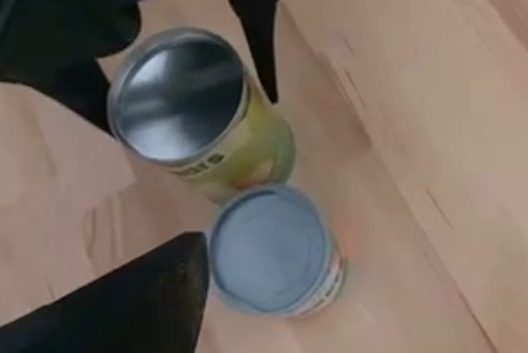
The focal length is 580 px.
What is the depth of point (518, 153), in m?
0.333
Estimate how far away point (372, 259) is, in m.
0.326
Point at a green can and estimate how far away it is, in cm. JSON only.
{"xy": [194, 105], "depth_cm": 26.6}
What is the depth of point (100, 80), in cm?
27.2
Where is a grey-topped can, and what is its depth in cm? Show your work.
Pixel: (271, 252)
Edges: (249, 194), (295, 317)
Apparent span = √((295 - 249)² + (317 - 194)²) = 131 px
Actual span ≈ 6.5 cm
Depth = focal length × actual span / apparent span = 580 × 6.5 / 131 = 28.8 cm
